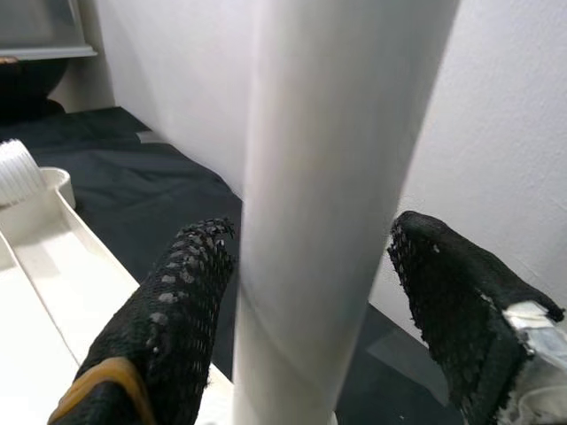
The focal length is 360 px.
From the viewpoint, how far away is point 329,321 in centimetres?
8.2

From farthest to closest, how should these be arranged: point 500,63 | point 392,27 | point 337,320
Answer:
point 500,63, point 337,320, point 392,27

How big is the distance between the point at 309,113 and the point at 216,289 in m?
0.043

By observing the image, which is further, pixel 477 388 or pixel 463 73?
pixel 463 73

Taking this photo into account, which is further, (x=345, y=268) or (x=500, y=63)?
(x=500, y=63)

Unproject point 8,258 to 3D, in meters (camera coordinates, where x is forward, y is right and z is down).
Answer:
(0.260, -0.203, 0.038)

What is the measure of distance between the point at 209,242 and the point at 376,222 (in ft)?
0.126

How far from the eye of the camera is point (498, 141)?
0.844 feet

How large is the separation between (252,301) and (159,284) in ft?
0.080

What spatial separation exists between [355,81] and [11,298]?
0.264 meters

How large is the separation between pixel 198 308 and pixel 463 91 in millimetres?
269

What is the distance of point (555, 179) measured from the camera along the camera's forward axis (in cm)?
24.2

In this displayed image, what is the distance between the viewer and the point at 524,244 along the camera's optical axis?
0.266 metres

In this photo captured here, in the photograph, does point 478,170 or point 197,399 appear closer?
point 197,399

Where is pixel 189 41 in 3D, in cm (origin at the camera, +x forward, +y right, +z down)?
(47.9, -12.7, -22.7)

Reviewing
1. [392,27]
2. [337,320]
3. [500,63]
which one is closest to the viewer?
[392,27]

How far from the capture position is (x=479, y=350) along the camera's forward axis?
0.201ft

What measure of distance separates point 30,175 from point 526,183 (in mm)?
410

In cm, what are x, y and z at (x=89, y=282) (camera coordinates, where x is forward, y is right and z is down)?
(24.2, -13.2, 5.2)

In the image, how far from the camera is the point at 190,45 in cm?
48.0

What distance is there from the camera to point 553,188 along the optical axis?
244mm

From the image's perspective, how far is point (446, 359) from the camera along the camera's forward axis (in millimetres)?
71

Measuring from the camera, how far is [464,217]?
0.290 m
